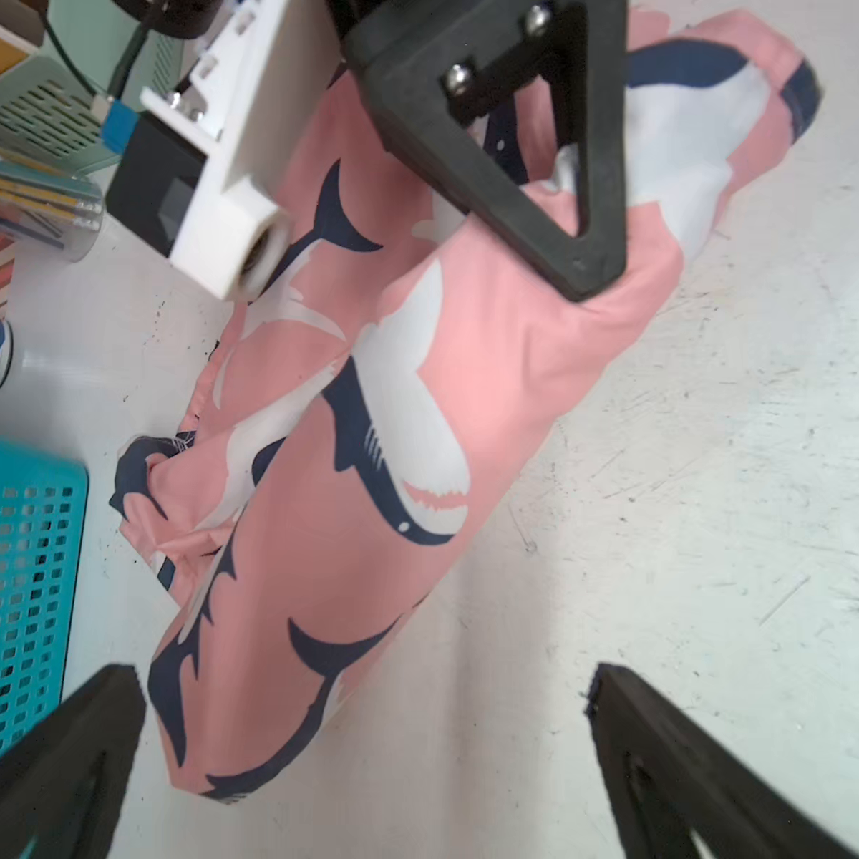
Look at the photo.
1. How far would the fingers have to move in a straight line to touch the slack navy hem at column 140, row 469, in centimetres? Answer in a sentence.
The slack navy hem at column 140, row 469 lies roughly 22.5 centimetres from the fingertips.
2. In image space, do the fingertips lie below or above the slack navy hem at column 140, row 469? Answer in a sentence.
The fingertips appear below the slack navy hem at column 140, row 469 in the picture.
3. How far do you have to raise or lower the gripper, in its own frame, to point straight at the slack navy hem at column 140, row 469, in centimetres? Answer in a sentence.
The up/down offset of the slack navy hem at column 140, row 469 from the tool axis, in gripper coordinates, is 6.1 centimetres down.
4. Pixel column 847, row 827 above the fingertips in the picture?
No.
